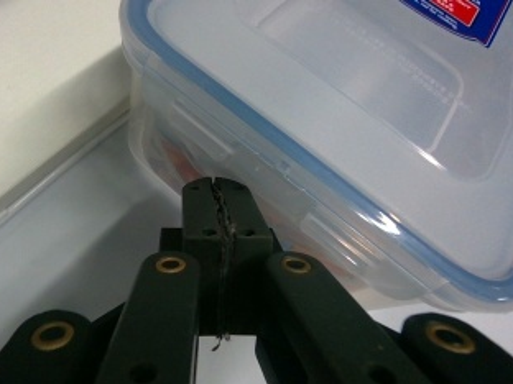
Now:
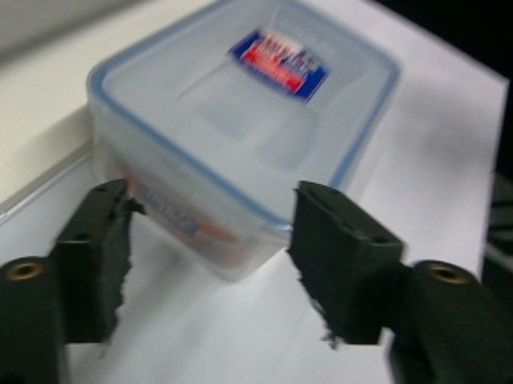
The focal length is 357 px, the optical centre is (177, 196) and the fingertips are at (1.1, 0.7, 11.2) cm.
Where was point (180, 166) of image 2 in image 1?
[289, 166]
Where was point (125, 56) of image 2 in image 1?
out of view
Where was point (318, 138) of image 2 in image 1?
[512, 112]
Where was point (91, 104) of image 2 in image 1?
[128, 47]
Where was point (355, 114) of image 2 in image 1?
out of view
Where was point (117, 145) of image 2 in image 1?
[172, 119]
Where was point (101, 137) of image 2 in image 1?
[142, 99]
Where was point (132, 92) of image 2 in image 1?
[193, 24]
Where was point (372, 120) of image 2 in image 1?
out of view
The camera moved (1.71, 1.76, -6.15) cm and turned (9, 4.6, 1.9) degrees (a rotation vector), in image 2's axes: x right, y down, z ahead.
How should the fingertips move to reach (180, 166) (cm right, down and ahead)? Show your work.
Same point in image 1: (289, 166)
Lens distortion: small
Corrected for the turn = (289, 166) rotated by (-9, -4.6, -1.9) degrees = (258, 219)
Disparity in x = 258 - 180 = 78 px
Pixels from centre = 258 - 177 = 81 px
Depth = (focal length * move right - pixels from centre * move ahead) / disparity = (357 * 1.71 - 81 * (-6.15)) / 78 = (610.47 - (-498.15)) / 78 = 1108.62 / 78 = 14.2 cm
Right of the camera = (x - centre x) * depth / focal length = (180 - 177) * 14.2 / 357 = 0.1 cm
Down from the camera = (y - centre y) * depth / focal length = (166 - 196) * 14.2 / 357 = -1.2 cm
From the fingertips = (right, down, depth) - fingertips = (0.1, -1.2, 14.2) - (1.1, 0.7, 11.2) = (-1.0, -1.9, 3.0) cm
Between the fingers? no
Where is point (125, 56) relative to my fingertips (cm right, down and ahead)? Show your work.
Same point in image 1: out of view, so can't triangulate
Estimated depth: about 17.0 cm
Right of the camera = (x - centre x) * depth / focal length = (125 - 177) * 17.0 / 357 = -2.5 cm
Down from the camera = (y - centre y) * depth / focal length = (56 - 196) * 17.0 / 357 = -6.7 cm
From the fingertips = (right, down, depth) - fingertips = (-2.5, -6.7, 17.0) - (1.1, 0.7, 11.2) = (-3.6, -7.4, 5.8) cm
Between the fingers? no
